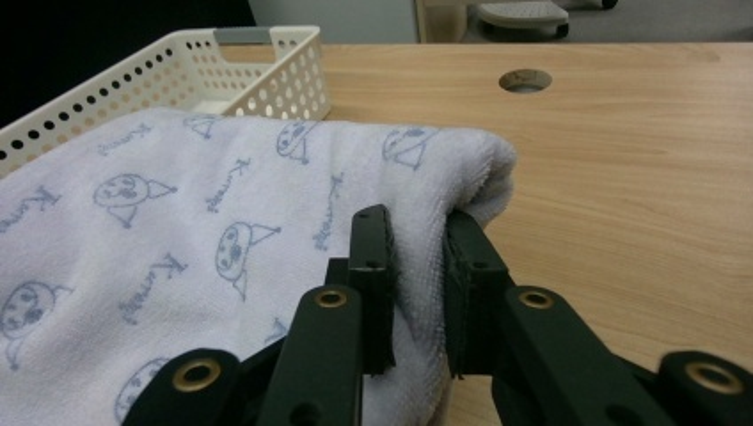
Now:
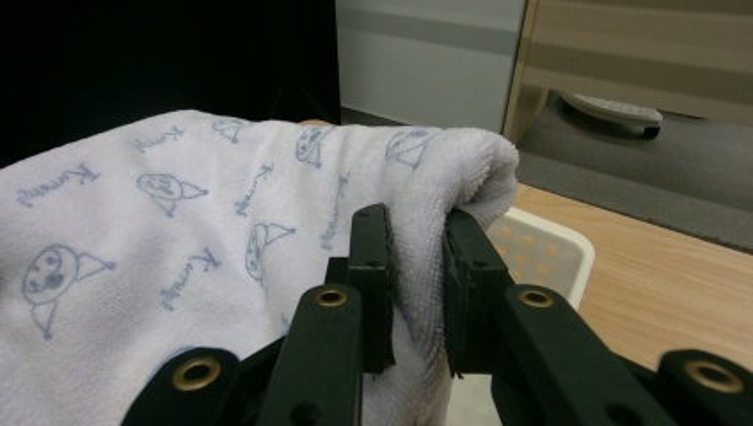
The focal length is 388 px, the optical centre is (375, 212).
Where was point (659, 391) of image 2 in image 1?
on the gripper
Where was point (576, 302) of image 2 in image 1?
[293, 50]
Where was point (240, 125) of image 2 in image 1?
moved
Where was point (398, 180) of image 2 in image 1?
moved
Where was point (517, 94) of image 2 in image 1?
[424, 17]
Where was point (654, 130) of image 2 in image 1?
[564, 27]
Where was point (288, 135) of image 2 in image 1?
moved
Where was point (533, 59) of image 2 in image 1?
out of view
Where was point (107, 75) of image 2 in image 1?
[38, 66]
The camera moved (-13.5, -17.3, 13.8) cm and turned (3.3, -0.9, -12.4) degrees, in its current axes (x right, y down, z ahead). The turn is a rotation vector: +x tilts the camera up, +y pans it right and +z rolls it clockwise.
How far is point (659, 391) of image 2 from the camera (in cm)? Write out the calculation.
In image 1: it moves with the camera, so can't triangulate
Depth ≈ 5.7 cm
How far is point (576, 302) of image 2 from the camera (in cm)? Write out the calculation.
In image 1: (293, 50)
Lens distortion: small
Without the rotation = (293, 50) rotated by (-3.3, 0.9, 12.4) degrees = (334, 63)
Disparity in x = 334 − 576 = -242 px
Pixels from centre = 334 − 375 = -41 px
Depth = (focal length × move right − pixels from centre × move ahead) ÷ disparity = (388 × (-13.5) − (-41) × 13.8) ÷ (-242) = (-5238 − (-565.8)) ÷ (-242) = -4672.2 ÷ (-242) = 19.3 cm
